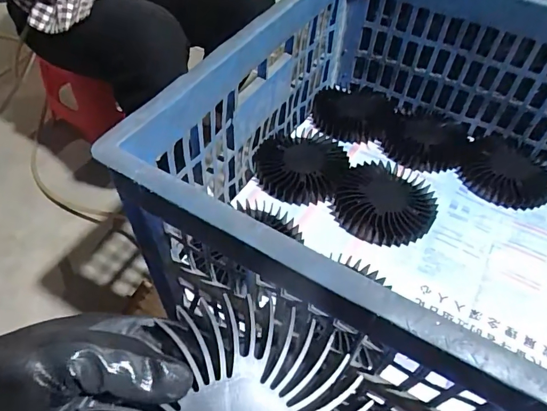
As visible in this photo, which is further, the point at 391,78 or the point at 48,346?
the point at 391,78

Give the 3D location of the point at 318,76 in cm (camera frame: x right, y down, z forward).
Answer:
(8.6, -24.8, 80.7)

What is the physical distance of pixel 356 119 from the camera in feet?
2.533

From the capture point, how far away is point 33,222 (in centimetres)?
97.0

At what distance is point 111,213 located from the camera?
0.915 m

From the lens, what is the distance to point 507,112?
73.8cm

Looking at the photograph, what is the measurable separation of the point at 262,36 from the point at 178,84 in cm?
16.3

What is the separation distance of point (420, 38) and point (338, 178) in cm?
29.7

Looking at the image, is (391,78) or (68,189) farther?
(68,189)

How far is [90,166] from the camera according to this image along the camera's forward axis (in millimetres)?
1048

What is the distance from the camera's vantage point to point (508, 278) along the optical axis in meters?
0.595

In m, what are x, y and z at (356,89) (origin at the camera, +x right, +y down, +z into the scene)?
(0.169, -0.235, 0.854)

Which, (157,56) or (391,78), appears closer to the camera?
(157,56)

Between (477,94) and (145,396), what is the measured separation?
2.457 ft

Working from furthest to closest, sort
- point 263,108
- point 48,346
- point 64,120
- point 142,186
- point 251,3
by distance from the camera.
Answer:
point 64,120 → point 251,3 → point 263,108 → point 142,186 → point 48,346

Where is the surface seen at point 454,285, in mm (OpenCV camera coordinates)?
(255, 113, 590)

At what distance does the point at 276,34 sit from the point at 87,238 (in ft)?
2.156

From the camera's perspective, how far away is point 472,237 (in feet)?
2.114

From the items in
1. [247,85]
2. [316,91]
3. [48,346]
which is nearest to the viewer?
[48,346]

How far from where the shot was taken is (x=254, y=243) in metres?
0.335

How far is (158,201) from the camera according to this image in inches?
14.85

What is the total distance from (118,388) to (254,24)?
1.550ft

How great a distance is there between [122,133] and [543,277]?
589 mm
